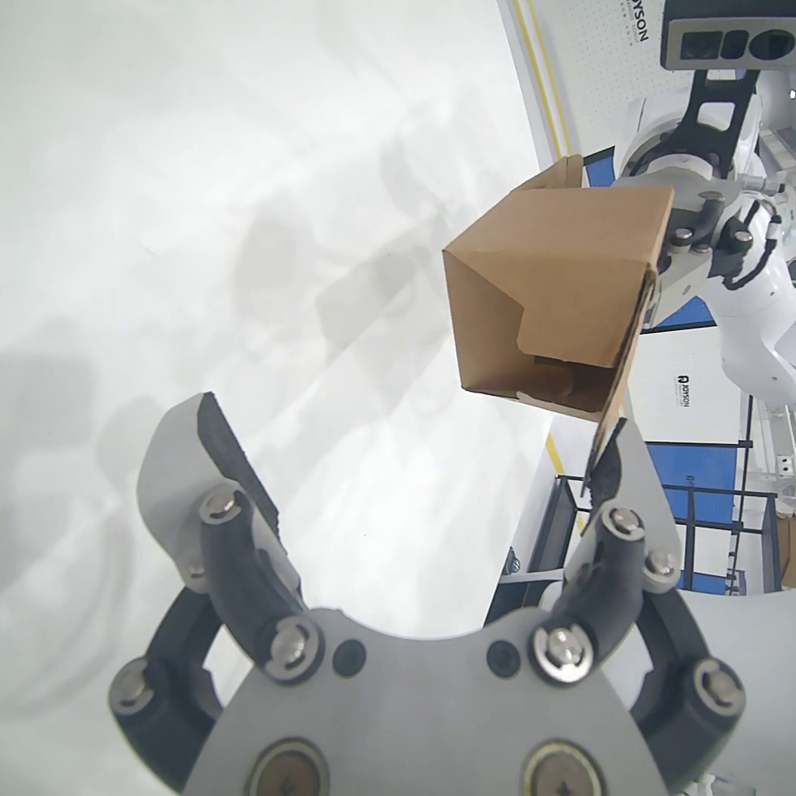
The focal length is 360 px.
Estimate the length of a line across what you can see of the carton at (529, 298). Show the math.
True span ≈ 8.1 cm
Edges: (445, 275), (640, 329)
Span in the image = √((640 - 445)² + (329 - 275)²) = 202 px
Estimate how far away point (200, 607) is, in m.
0.077
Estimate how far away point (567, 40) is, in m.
2.158
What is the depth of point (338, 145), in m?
0.238
